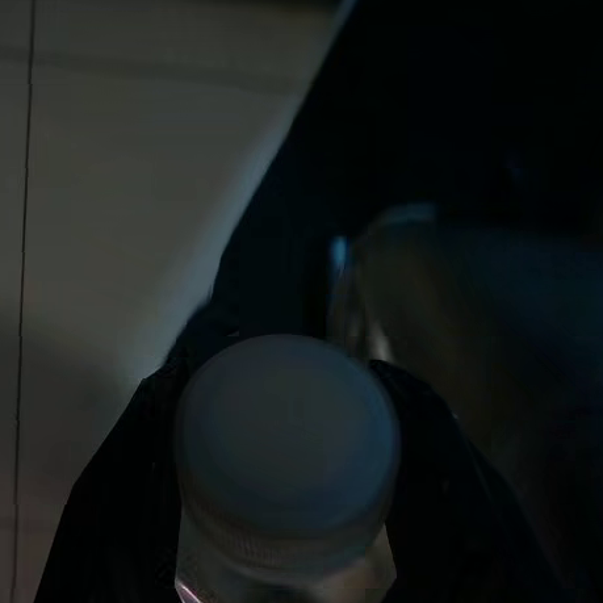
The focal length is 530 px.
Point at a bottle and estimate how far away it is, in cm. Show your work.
Location: (287, 434)
Edges: (179, 482), (393, 482)
Size in the image = 393 - 179 = 214 px
Real size ≈ 3.2 cm
Distance from the camera = focal length * real size / size in the image = 530 * 3.2 / 214 = 7.9 cm
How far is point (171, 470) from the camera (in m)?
0.08
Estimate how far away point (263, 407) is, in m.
0.08
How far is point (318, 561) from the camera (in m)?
0.07
